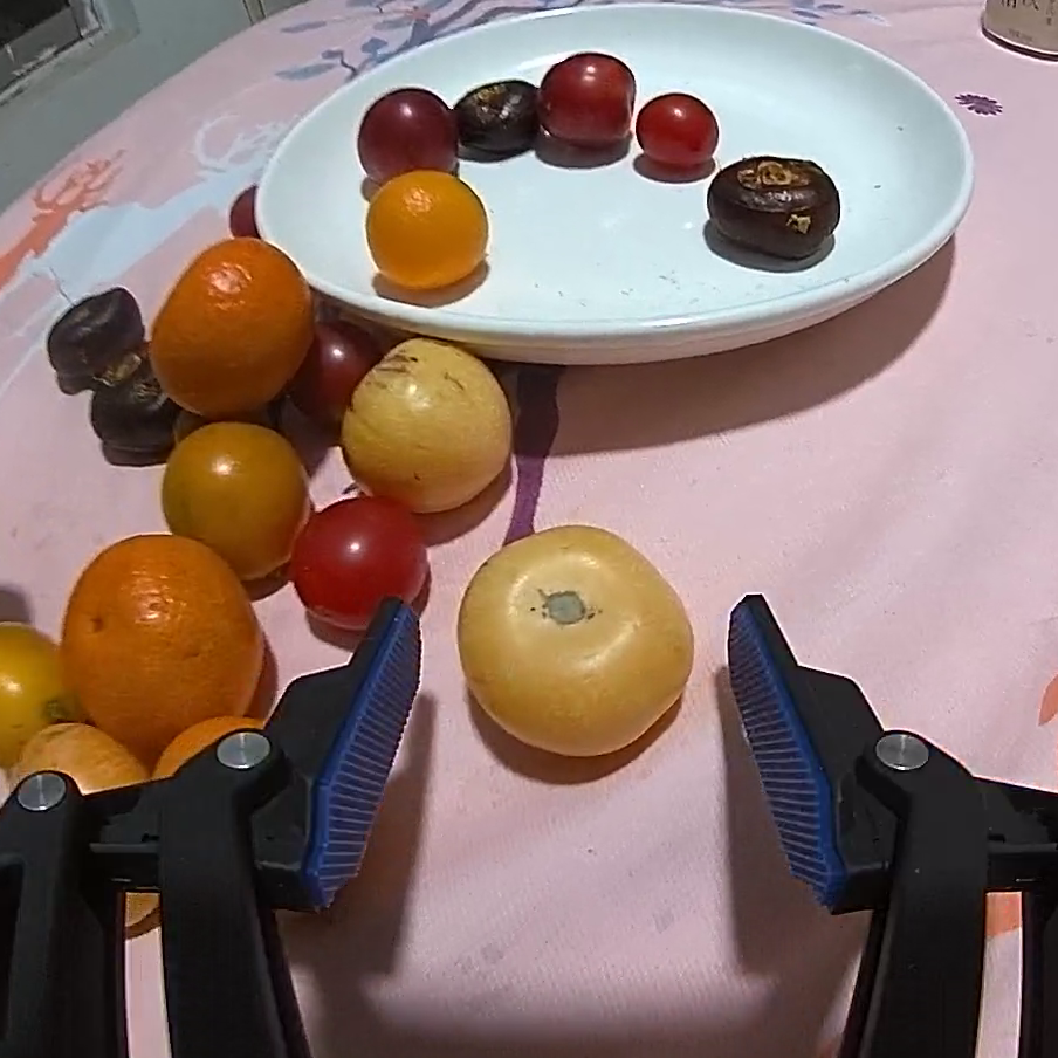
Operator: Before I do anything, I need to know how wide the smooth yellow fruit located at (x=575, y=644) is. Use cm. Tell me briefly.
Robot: To grasp the smooth yellow fruit located at (x=575, y=644), the gripper must open about 4.1 cm.
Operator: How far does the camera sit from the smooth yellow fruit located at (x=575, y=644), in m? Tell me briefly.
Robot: In camera coordinates, the smooth yellow fruit located at (x=575, y=644) has a depth of 0.116 m.
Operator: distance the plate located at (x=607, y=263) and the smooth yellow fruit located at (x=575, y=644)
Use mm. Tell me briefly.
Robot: Straight-line distance, the plate located at (x=607, y=263) to the smooth yellow fruit located at (x=575, y=644): 137 mm.
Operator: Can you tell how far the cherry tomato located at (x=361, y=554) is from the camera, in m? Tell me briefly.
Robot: Looking through the camera, the cherry tomato located at (x=361, y=554) is about 0.144 m away.
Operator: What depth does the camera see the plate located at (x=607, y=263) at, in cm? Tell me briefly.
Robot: The plate located at (x=607, y=263) has a depth from the camera of 22.2 cm.
